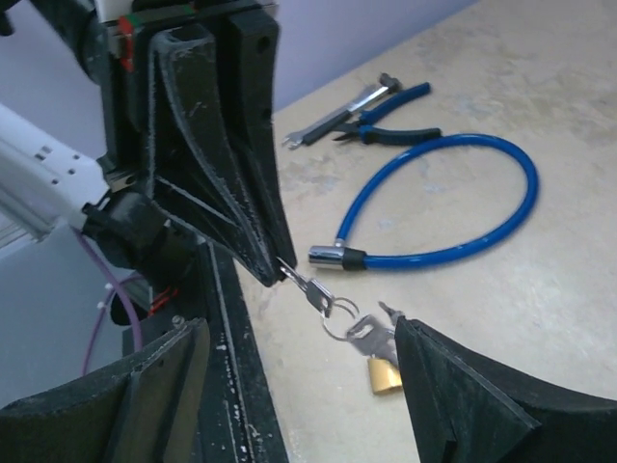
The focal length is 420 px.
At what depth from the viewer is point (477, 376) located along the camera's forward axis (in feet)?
0.269

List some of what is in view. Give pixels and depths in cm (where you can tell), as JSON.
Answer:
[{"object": "cable", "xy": [403, 258]}, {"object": "key", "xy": [311, 289], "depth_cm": 22.4}]

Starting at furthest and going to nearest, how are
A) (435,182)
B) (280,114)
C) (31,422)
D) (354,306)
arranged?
(280,114), (435,182), (354,306), (31,422)

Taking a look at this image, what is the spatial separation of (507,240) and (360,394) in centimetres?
20.2

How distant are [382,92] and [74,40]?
0.485 metres

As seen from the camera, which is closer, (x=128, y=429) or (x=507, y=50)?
(x=128, y=429)

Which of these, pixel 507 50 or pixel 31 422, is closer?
pixel 31 422

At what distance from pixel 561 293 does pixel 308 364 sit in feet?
0.761

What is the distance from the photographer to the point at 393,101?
58.7cm

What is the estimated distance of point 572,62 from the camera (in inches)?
20.55

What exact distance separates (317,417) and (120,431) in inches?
12.59

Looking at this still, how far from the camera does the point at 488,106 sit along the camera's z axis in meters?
0.529

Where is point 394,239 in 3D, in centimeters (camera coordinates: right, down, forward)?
(9.3, 0.9, 45.4)

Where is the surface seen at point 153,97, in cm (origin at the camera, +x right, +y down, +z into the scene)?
(-6.2, -5.3, 16.7)

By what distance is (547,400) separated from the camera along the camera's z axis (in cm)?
6.4

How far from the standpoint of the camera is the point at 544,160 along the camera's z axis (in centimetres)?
44.4

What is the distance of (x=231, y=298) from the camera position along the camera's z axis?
48.8cm

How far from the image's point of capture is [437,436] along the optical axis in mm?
96
